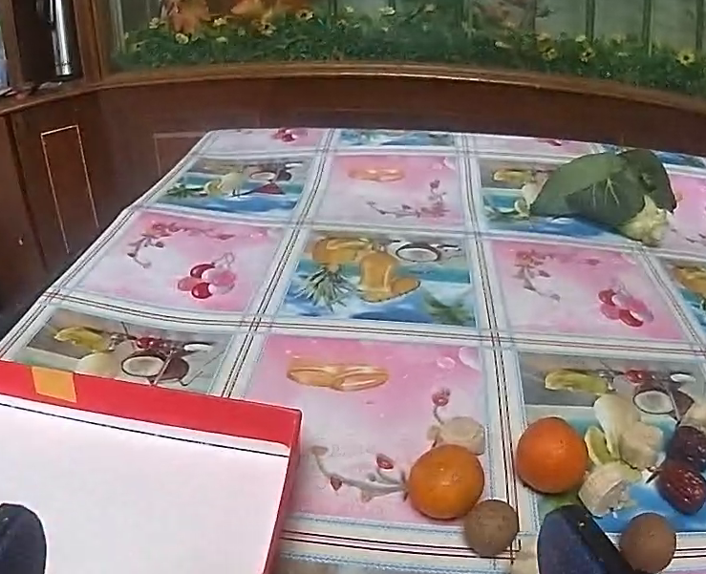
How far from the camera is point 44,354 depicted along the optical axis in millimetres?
317

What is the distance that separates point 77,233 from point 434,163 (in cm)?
122.3

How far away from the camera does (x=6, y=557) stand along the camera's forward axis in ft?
0.27

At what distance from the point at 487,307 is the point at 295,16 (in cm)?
114.1

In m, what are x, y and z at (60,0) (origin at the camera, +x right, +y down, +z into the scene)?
(-0.751, -0.787, 1.301)

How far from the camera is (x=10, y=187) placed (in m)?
1.33

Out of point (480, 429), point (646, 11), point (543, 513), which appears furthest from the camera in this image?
point (646, 11)

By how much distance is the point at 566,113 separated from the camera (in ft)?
4.09

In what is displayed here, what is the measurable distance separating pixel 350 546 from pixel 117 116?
4.614 ft

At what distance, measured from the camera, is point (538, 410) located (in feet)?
0.96

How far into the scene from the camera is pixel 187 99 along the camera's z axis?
52.48 inches

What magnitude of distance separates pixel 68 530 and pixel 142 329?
161 millimetres

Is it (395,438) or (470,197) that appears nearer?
(395,438)

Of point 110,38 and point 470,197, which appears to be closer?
point 470,197

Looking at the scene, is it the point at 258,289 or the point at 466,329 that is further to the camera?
the point at 258,289

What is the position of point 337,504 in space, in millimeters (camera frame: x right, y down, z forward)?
(-6, 94, 243)

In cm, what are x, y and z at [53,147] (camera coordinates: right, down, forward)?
(-75.3, -37.2, 134.2)

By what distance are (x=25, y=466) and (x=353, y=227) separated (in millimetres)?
319

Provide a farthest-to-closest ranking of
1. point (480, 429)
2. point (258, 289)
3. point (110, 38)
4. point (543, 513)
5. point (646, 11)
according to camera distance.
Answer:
1. point (110, 38)
2. point (646, 11)
3. point (258, 289)
4. point (480, 429)
5. point (543, 513)

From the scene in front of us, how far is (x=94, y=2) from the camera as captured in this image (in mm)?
1255

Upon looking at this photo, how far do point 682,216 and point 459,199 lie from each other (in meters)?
0.23

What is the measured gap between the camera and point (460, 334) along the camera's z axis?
350 mm

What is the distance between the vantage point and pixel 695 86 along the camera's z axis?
1220 mm
